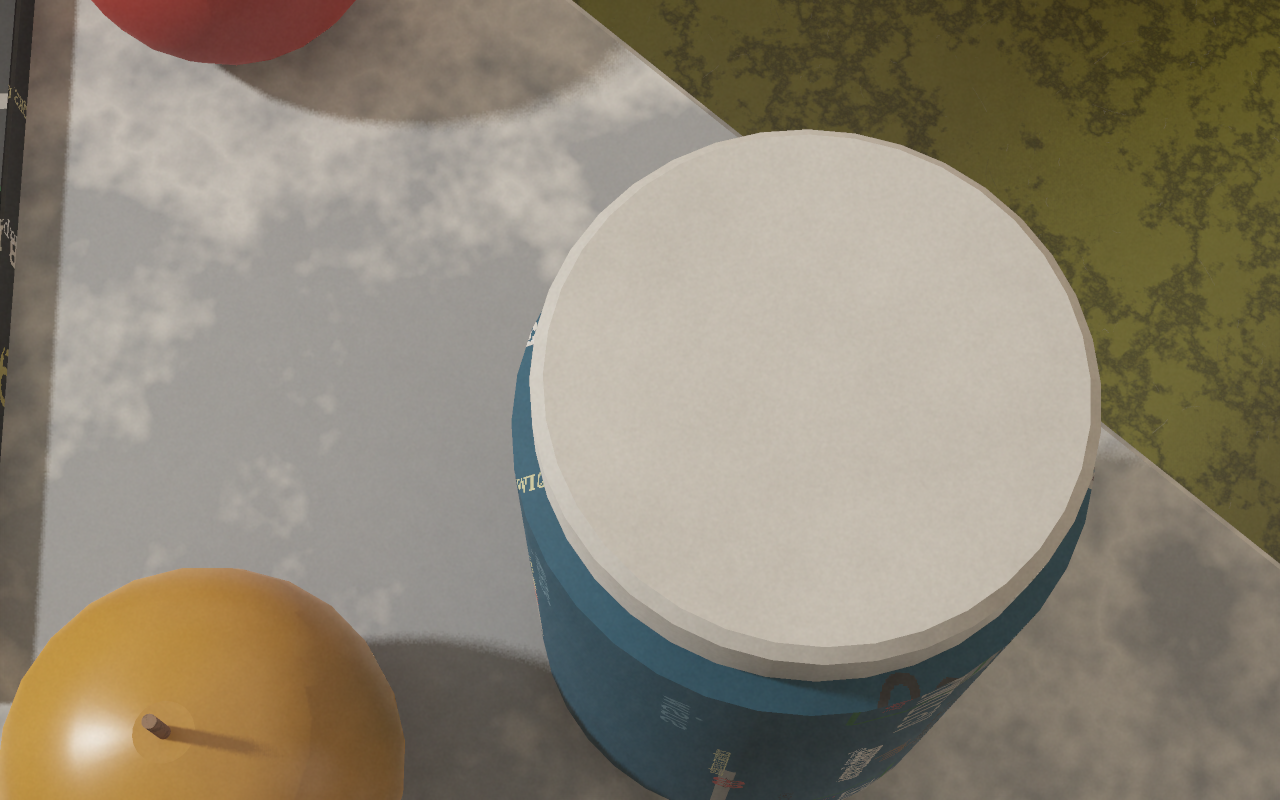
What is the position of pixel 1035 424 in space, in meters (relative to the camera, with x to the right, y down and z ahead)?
(0.056, 0.003, 0.252)

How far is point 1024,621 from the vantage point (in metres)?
0.262

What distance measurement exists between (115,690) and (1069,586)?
20.0 centimetres

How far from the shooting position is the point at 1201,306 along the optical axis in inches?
53.46

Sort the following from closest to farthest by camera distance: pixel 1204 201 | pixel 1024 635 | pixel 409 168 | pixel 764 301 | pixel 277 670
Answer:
pixel 764 301
pixel 277 670
pixel 1024 635
pixel 409 168
pixel 1204 201

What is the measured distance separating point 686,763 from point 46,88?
9.17 inches

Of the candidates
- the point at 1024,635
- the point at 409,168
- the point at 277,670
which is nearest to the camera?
the point at 277,670

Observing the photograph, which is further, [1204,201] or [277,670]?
[1204,201]

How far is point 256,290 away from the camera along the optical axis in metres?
0.409

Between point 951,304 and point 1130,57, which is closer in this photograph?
point 951,304

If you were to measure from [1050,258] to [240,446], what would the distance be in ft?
0.665

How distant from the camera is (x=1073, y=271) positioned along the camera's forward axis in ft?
4.484

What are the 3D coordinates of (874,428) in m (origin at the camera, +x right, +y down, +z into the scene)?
(0.033, 0.004, 0.251)

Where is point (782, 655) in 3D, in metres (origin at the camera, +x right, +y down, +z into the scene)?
(0.019, 0.035, 0.241)

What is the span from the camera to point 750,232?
0.262 m

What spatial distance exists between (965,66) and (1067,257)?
0.181 meters

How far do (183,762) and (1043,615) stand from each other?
184 mm

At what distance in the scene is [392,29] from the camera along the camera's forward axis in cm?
43.4

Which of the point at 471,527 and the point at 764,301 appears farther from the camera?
the point at 471,527

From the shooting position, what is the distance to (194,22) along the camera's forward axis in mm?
387

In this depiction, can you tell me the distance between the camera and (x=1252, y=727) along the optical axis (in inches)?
14.84

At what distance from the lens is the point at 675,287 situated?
259 mm

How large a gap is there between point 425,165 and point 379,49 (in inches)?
1.33
